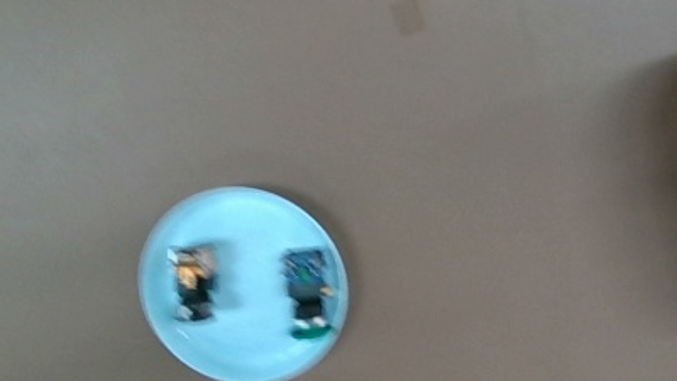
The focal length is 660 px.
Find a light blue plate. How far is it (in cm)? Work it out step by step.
Location: (244, 346)
Endpoints: (201, 371), (286, 199)
Apparent size = √((286 − 201)² + (371 − 199)²) = 192 px
Physical size ≈ 18.4 cm
Distance from the camera = focal length × physical size / apparent size = 660 × 18.4 / 192 = 63.2 cm
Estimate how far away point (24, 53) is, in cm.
57.4
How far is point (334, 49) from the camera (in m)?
0.568
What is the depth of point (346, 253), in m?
0.602
